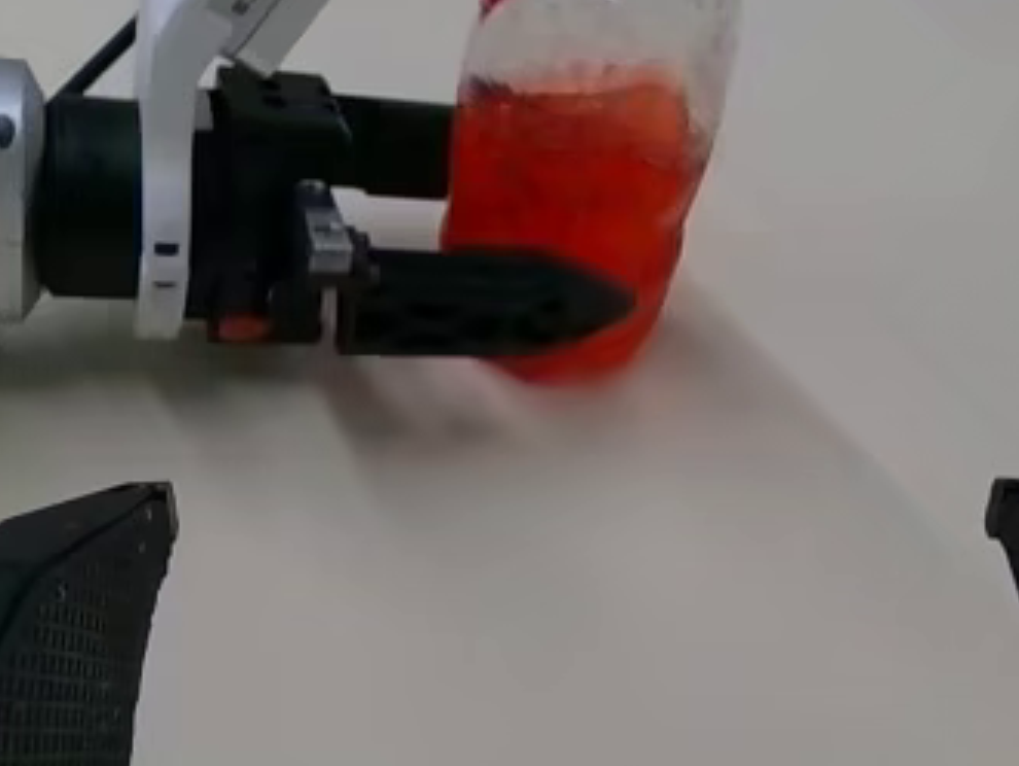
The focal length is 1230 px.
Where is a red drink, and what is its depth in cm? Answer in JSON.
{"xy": [569, 174], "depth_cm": 31.6}
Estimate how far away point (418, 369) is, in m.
0.357
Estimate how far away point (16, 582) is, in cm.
7.4
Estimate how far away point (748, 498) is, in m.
0.333
